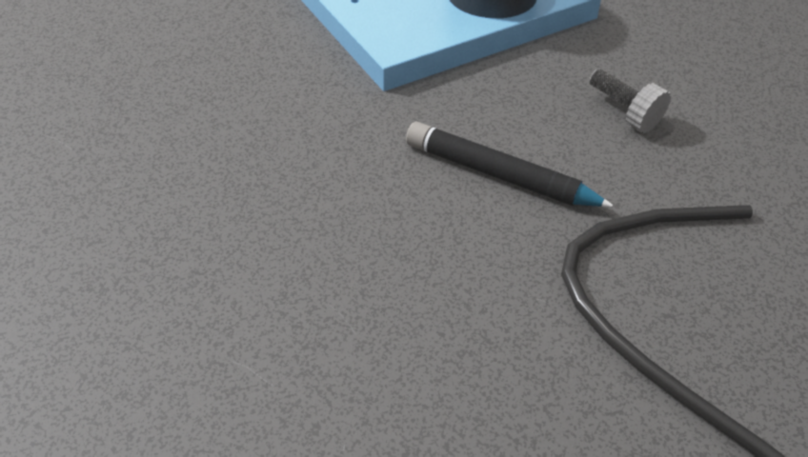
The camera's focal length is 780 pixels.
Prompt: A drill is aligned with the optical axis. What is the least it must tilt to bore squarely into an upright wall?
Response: about 47 degrees

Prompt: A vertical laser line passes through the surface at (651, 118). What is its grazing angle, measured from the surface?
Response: about 0 degrees

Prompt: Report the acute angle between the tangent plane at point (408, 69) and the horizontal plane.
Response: about 90 degrees

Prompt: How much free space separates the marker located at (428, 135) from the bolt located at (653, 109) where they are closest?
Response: about 5.3 centimetres

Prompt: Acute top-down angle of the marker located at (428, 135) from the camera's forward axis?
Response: about 62 degrees

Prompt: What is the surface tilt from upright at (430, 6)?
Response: about 90 degrees

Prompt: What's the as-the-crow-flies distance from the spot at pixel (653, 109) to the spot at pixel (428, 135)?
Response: about 11.4 centimetres

